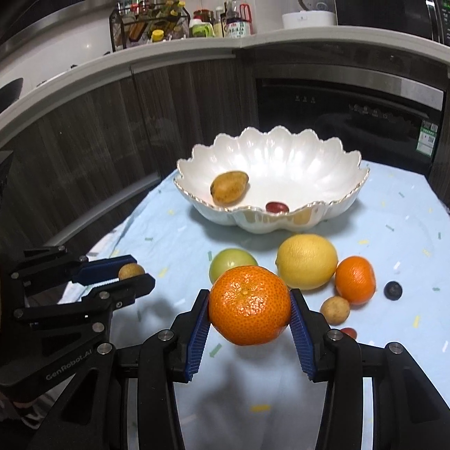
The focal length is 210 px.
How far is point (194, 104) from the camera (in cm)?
53.6
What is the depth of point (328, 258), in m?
0.18
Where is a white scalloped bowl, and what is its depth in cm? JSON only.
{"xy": [300, 171], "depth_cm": 36.6}
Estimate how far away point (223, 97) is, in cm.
58.9
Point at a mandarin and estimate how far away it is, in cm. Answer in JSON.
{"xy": [249, 306], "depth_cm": 9.2}
